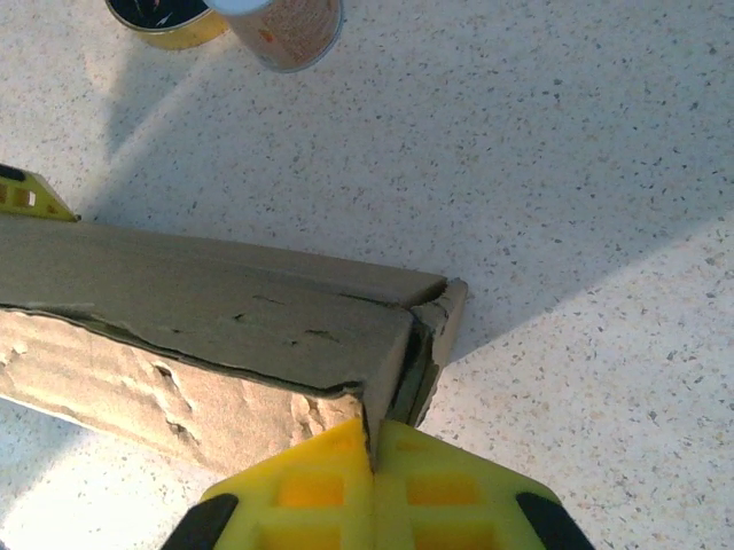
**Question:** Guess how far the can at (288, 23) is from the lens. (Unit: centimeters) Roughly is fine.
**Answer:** Approximately 28 cm

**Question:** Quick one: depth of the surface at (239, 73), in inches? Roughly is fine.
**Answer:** Approximately 13 in

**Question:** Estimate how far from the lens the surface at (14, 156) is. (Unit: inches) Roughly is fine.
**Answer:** Approximately 16 in

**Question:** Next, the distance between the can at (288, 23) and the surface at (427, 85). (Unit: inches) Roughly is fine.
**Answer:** Approximately 4 in

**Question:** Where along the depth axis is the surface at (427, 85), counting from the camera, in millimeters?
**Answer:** Approximately 287 mm

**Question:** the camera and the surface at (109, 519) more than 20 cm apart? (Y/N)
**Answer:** Y

